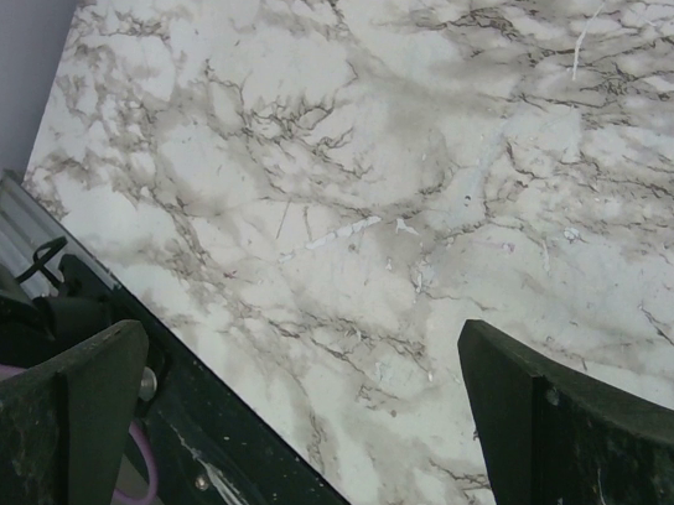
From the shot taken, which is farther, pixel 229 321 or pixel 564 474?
pixel 229 321

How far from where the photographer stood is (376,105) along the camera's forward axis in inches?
14.17

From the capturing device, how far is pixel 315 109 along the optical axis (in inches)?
15.32

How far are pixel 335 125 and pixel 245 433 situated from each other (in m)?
0.238

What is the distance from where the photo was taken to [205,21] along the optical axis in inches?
18.31

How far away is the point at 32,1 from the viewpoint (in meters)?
0.595

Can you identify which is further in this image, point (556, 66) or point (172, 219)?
point (172, 219)

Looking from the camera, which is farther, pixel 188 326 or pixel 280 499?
pixel 188 326

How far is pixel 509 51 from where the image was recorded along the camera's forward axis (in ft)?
1.023

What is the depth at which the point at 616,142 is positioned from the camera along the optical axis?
0.907ft

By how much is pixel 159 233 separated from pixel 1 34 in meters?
0.328

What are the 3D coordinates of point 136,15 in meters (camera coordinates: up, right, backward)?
(0.232, -0.197, -0.524)

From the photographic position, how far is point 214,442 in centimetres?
42.2

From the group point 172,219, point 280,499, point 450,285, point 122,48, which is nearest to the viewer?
point 450,285

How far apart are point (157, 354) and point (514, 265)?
0.312 meters

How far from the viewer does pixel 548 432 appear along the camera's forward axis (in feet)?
0.307

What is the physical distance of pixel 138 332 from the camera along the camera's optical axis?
143 mm

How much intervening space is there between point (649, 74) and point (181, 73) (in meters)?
0.367

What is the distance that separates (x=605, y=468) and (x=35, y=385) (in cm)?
9.4

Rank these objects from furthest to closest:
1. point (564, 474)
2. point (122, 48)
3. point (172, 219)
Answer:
point (122, 48) → point (172, 219) → point (564, 474)

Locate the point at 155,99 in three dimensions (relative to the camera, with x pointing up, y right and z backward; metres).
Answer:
(0.142, -0.169, -0.497)

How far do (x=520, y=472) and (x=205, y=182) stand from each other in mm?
388

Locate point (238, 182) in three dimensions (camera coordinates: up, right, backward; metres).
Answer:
(0.055, -0.079, -0.428)
